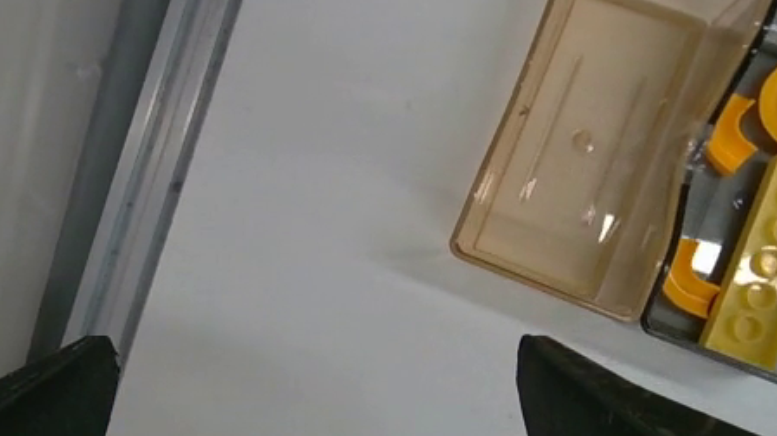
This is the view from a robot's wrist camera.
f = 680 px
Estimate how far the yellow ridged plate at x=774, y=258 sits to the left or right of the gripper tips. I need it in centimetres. 20.4 centimetres right.
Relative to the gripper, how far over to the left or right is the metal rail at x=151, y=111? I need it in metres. Maybe 0.103 metres left.
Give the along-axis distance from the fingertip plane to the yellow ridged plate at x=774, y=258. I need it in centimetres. Around 11.5 centimetres forward.
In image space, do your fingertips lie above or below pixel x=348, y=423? In the image, the fingertips are above pixel x=348, y=423.
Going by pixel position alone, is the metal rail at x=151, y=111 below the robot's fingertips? No.
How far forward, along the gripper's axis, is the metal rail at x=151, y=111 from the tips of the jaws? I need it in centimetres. I'd say 24.6 centimetres.
